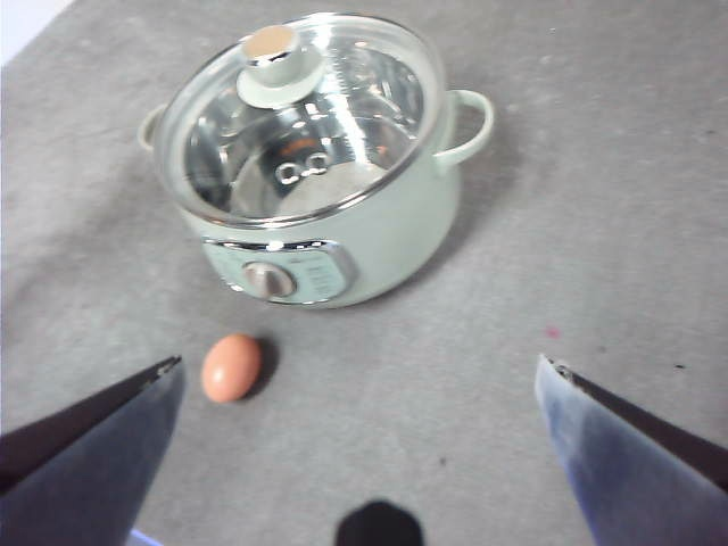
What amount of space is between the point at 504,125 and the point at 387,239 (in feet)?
0.78

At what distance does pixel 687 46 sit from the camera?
1.774 feet

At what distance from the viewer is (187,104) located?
441 mm

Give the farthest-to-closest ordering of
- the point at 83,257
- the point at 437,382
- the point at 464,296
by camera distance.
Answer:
the point at 83,257, the point at 464,296, the point at 437,382

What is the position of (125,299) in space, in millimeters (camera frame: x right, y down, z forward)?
(-248, 28, 516)

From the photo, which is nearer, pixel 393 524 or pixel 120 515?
pixel 120 515

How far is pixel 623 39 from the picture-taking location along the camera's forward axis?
1.860 feet

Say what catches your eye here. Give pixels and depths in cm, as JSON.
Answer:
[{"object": "pot", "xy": [375, 233], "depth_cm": 37.1}]

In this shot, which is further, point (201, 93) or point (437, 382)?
point (201, 93)

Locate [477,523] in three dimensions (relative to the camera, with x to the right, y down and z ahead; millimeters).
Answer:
(69, 169, 344)

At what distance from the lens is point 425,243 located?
0.42 m

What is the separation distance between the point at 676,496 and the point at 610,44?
1.964 ft

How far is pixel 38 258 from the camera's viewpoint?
575 millimetres

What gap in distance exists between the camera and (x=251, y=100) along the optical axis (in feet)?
1.30

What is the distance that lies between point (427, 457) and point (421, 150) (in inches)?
8.71

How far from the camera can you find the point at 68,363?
0.49 m

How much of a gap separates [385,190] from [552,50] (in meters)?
0.36

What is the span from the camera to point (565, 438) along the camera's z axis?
0.393 feet
